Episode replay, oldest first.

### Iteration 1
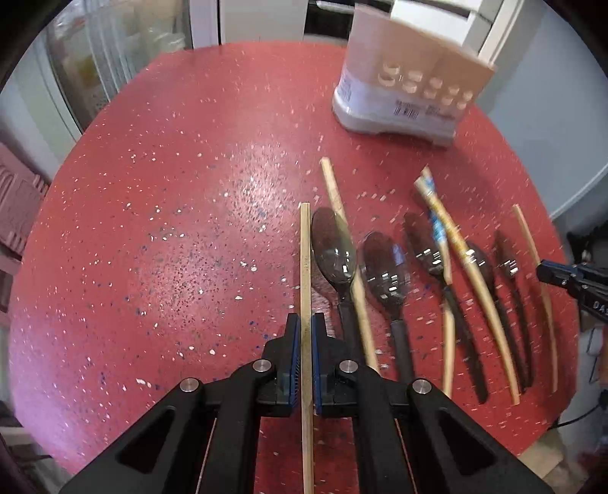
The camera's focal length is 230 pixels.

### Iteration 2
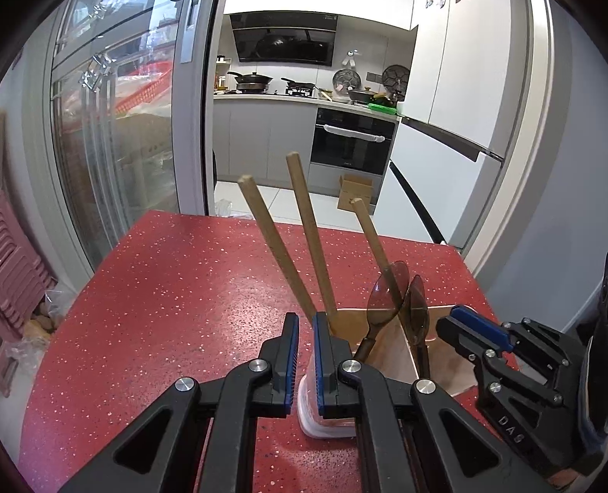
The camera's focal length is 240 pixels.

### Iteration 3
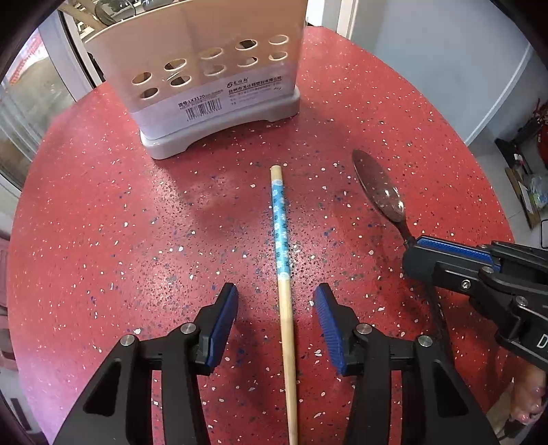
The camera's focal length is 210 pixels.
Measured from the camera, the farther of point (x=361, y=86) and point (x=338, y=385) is point (x=361, y=86).
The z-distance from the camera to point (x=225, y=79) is 5 in.
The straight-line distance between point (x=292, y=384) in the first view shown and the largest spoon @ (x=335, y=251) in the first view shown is 4 in.
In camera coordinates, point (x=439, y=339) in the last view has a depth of 4 in.
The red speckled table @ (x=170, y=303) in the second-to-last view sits 12 in from the camera.
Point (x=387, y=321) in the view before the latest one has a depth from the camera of 6 in.
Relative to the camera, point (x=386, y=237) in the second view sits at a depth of 20 in.
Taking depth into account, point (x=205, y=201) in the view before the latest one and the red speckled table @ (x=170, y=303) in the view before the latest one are 11 in apart.
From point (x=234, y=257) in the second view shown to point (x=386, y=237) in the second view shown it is 13 in.
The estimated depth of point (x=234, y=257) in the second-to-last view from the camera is 15 in.
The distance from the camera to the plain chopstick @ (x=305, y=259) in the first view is 6 in.
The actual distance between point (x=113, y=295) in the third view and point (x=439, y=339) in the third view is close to 10 in.
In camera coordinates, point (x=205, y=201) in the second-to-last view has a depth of 20 in.
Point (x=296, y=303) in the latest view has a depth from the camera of 5 in.
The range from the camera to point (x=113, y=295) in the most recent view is 5 in.
